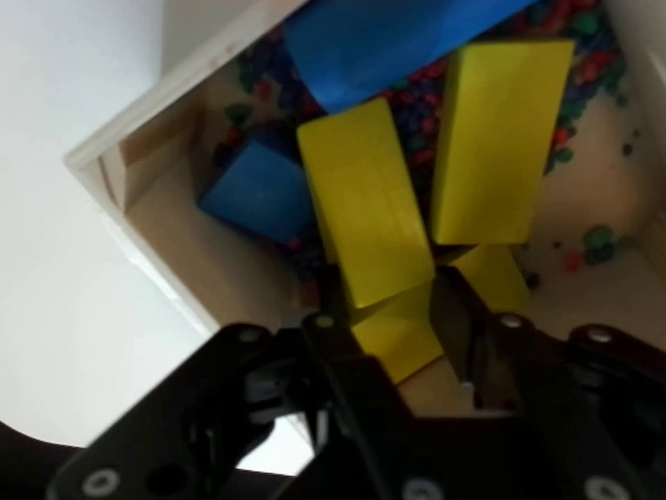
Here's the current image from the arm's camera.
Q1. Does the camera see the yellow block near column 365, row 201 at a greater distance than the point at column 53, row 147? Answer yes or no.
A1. No

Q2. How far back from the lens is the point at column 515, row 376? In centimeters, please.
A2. Approx. 10.1 centimeters

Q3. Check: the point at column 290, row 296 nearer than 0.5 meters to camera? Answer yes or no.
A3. Yes

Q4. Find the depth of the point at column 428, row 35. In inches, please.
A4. Approx. 5.2 inches

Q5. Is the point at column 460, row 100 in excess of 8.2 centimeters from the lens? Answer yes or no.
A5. Yes

